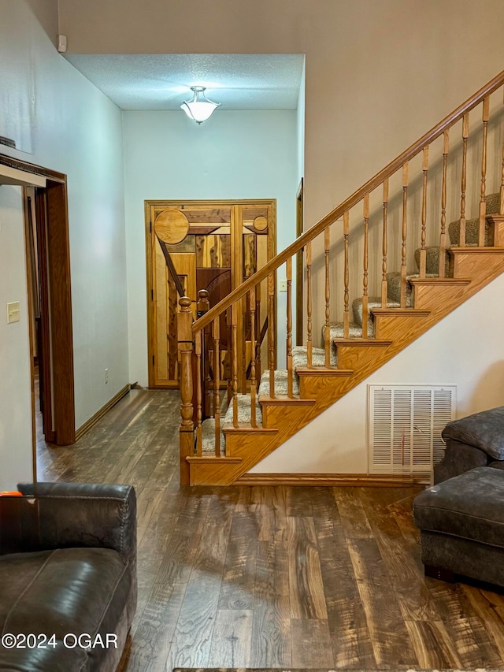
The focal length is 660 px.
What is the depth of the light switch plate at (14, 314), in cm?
365.0
